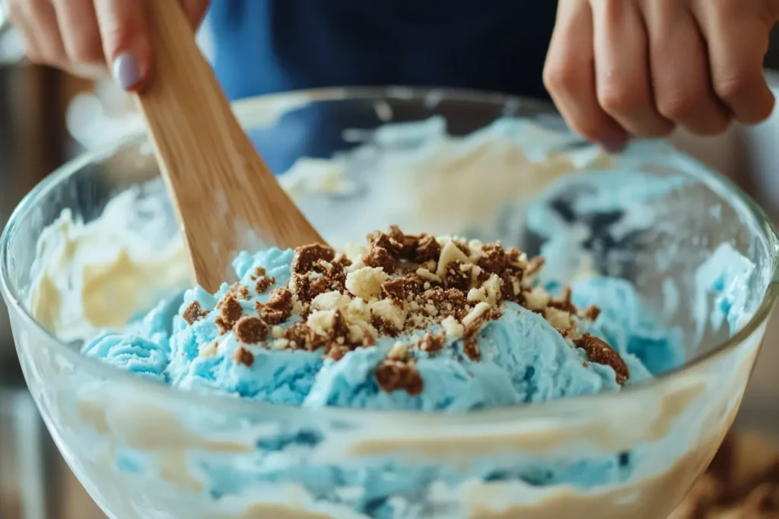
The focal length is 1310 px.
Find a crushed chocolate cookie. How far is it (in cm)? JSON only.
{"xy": [604, 356], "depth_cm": 41.7}
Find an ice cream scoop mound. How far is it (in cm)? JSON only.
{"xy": [378, 329], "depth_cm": 39.7}
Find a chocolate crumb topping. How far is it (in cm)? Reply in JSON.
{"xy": [402, 300], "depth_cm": 40.8}
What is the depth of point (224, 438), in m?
0.346
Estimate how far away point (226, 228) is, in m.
0.471
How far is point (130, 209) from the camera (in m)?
0.523
